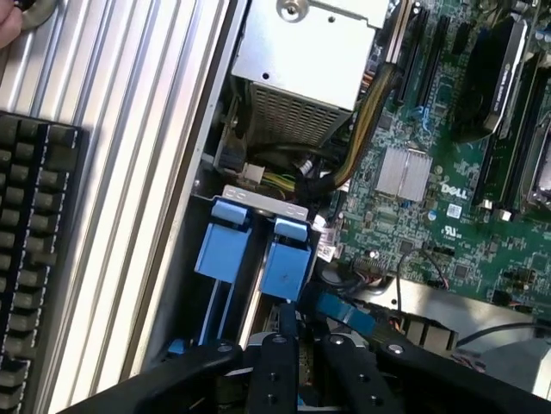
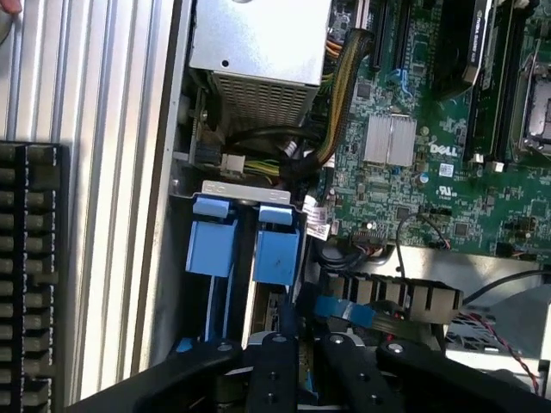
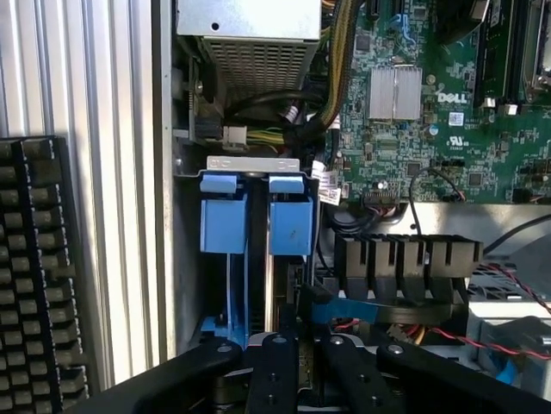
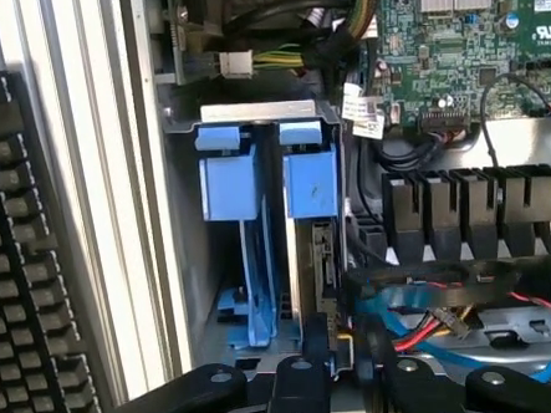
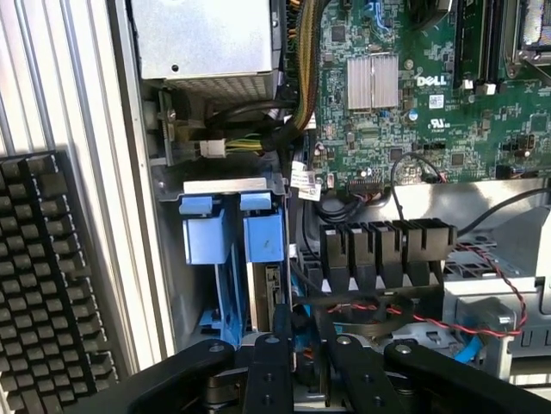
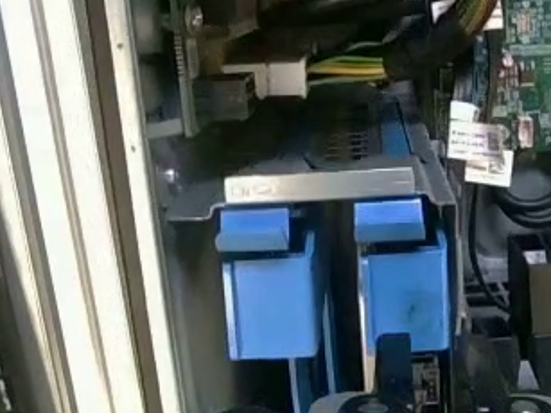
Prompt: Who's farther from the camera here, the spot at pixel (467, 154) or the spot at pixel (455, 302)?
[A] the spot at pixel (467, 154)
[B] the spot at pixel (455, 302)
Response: [A]

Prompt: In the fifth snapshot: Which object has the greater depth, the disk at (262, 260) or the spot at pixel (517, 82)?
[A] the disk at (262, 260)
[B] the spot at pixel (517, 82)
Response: [B]

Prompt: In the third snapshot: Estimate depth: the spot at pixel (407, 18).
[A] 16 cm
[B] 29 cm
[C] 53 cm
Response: [B]

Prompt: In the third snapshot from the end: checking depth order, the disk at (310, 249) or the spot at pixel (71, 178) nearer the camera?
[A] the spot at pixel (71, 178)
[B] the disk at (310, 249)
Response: [B]

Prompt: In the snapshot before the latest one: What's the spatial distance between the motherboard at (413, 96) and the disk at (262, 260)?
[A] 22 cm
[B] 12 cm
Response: [A]

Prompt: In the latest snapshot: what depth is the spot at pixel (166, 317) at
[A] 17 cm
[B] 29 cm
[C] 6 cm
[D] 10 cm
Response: [A]

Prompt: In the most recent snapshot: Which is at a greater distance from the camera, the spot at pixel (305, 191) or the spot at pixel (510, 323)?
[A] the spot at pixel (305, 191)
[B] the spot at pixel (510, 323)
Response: [B]

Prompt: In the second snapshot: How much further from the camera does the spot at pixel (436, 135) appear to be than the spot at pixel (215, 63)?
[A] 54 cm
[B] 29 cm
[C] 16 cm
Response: [C]

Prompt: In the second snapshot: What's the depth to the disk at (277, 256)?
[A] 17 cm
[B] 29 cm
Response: [A]

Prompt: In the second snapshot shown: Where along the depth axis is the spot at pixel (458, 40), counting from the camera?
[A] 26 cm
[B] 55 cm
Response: [A]

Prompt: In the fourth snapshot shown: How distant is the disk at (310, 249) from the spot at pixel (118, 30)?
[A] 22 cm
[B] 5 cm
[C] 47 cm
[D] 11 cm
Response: [A]

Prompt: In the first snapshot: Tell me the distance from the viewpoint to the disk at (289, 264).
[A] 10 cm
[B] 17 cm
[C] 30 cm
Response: [B]

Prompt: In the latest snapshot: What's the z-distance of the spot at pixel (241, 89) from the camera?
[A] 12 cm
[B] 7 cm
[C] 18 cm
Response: [C]

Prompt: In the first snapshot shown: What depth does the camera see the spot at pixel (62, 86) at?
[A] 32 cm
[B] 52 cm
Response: [A]

